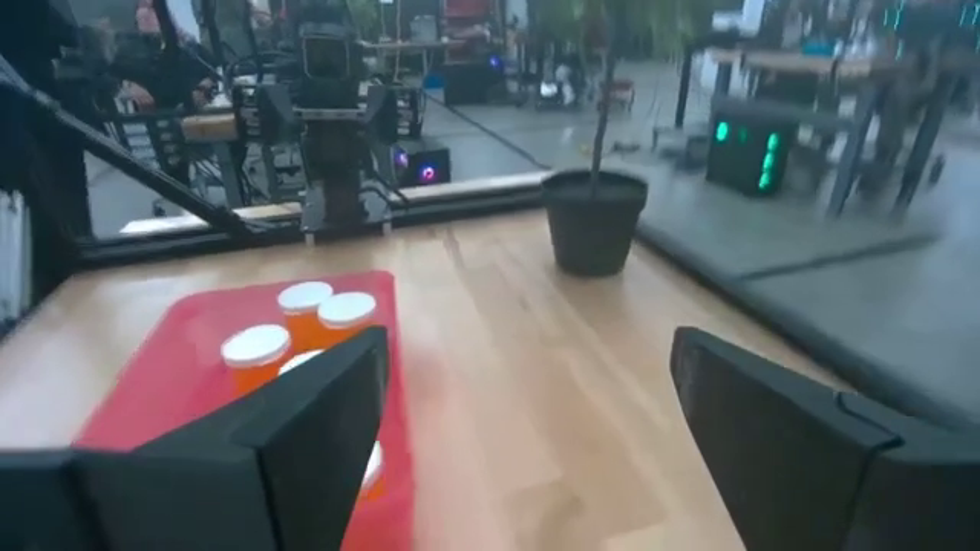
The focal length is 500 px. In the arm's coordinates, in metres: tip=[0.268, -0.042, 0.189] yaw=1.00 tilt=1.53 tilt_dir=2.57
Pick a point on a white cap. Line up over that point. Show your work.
White cap: at (256, 346)
Spot straight below the gripper: below the picture
Error right in the picture ≈ -0.178 m
Error up in the picture ≈ 0.209 m
Picture right, in the arm's axes = (cos(yaw), sin(yaw)) = (cos(1.00), sin(1.00)) = (0.540, 0.841)
Picture up, in the arm's axes = (-sin(yaw), cos(yaw)) = (-0.841, 0.540)
Move = error right · picture right + error up · picture up = -0.178 · (0.540, 0.841) + 0.209 · (-0.841, 0.540) = (-0.272, -0.037) m
New position = tip + move = (0.268, -0.042) + (-0.272, -0.037) = (-0.004, -0.079) m
Length of the move = √((-0.272)² + (-0.037)²) = 0.275 m
Lined up before the move (within 0.02 m)? 0.275 ≥ 0.02, so no
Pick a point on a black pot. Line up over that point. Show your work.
Black pot: at (590, 219)
Spot straight below the gripper: below the picture
Error right in the picture ≈ 0.093 m
Error up in the picture ≈ 0.411 m
Picture right, in the arm's axes = (cos(yaw), sin(yaw)) = (cos(1.00), sin(1.00)) = (0.540, 0.841)
Picture up, in the arm's axes = (-sin(yaw), cos(yaw)) = (-0.841, 0.540)
Move = error right · picture right + error up · picture up = 0.093 · (0.540, 0.841) + 0.411 · (-0.841, 0.540) = (-0.295, 0.300) m
New position = tip + move = (0.268, -0.042) + (-0.295, 0.300) = (-0.027, 0.258) m
Length of the move = √((-0.295)² + 0.300²) = 0.421 m
Lined up before the move (within 0.02 m)? 0.421 ≥ 0.02, so no
